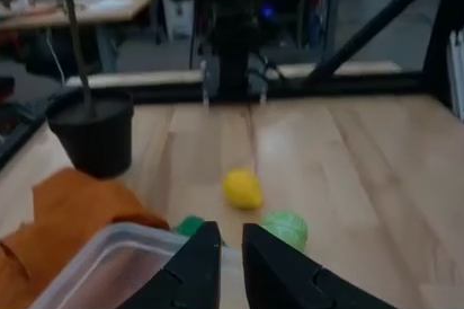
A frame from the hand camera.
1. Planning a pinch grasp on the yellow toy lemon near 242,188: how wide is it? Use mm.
41 millimeters
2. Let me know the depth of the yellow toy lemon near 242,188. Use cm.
42.3 centimeters
